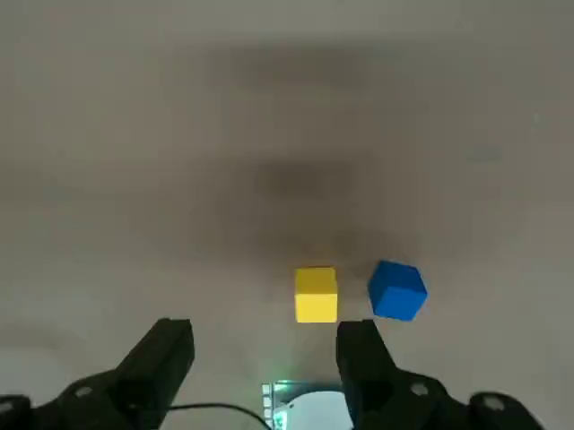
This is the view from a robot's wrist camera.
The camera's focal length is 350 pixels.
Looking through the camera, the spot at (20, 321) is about 20.0 in away.
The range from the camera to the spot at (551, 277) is 17.1 in.
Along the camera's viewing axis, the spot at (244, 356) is 21.3 in out.
